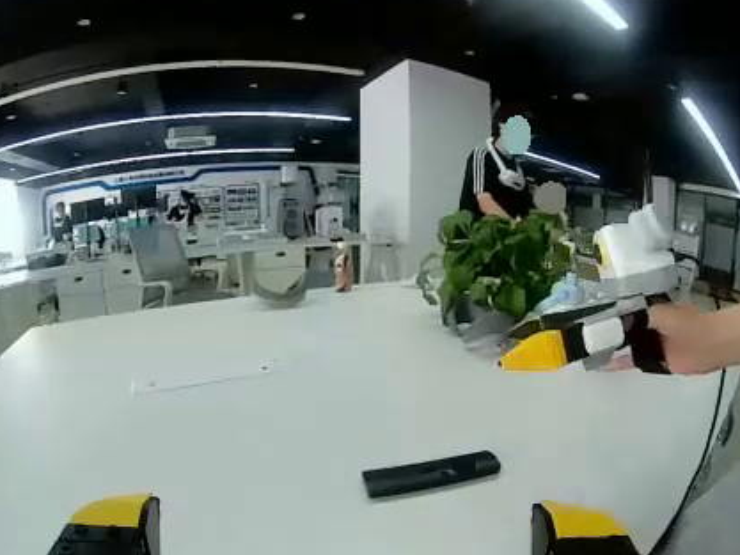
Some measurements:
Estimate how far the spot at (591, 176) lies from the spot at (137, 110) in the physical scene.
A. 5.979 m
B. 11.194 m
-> A
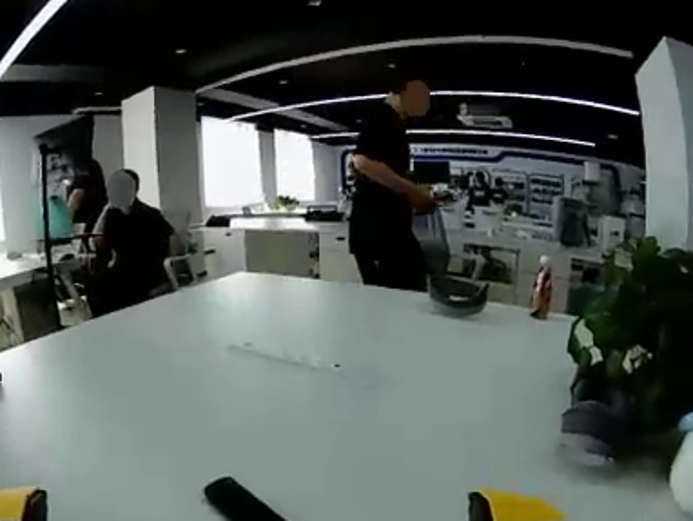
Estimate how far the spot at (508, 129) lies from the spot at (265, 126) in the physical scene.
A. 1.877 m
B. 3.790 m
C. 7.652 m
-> B
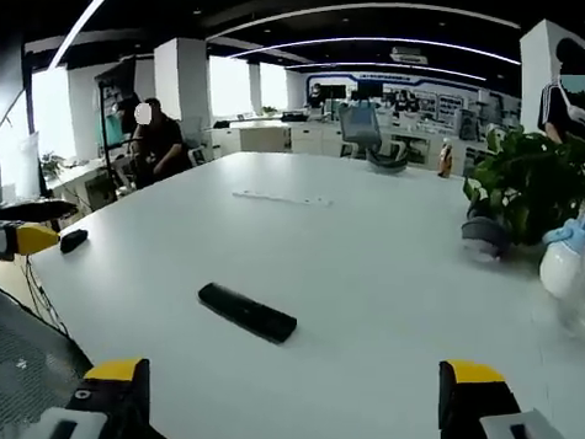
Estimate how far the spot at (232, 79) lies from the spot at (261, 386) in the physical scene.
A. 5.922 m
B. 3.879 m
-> A
